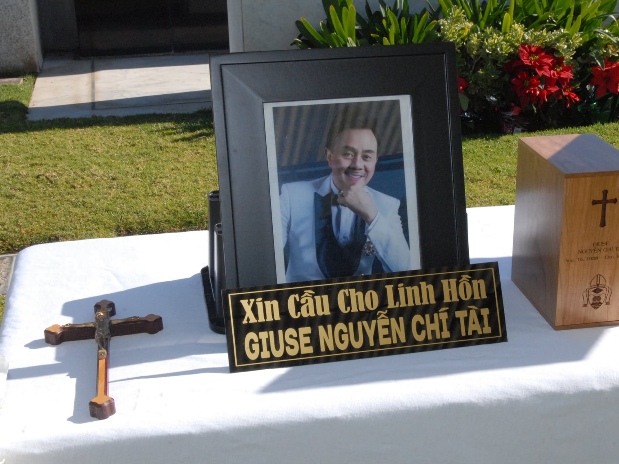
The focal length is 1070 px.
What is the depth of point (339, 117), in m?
1.494
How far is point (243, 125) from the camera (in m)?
1.467
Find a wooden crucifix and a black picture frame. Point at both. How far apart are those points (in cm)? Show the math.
Wooden crucifix: pixel (102, 340), depth ≈ 147.7 cm
Black picture frame: pixel (334, 83), depth ≈ 148.9 cm
Gap in the image plane ≈ 47.8 cm
Depth gap = 148.9 − 147.7 = 1.2 cm
Straight-line distance = √(gap in the image plane² + depth gap²) = √(47.8² + 1.2²) = 47.8 cm
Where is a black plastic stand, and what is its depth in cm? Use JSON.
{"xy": [214, 269], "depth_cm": 161.4}
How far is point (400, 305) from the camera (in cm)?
145.3
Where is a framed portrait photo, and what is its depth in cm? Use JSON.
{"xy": [337, 163], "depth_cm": 149.9}
